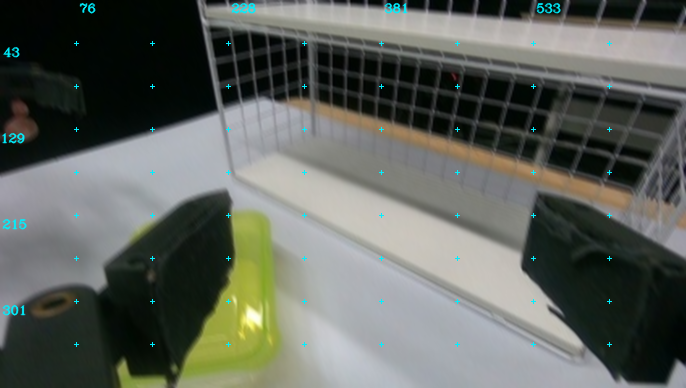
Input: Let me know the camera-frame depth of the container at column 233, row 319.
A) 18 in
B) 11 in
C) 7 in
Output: B) 11 in
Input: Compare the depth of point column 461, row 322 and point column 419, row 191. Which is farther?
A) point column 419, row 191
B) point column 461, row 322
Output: A) point column 419, row 191
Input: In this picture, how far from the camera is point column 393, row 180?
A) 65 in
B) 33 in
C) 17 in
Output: C) 17 in
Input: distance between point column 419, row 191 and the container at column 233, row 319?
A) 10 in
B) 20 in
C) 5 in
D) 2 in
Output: A) 10 in
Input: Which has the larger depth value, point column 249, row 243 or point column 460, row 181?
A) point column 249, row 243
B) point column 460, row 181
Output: B) point column 460, row 181
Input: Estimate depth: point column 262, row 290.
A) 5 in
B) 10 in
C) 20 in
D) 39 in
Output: B) 10 in
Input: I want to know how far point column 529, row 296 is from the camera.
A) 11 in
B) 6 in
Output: A) 11 in
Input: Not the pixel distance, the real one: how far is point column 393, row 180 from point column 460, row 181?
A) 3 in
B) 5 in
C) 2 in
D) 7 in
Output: A) 3 in
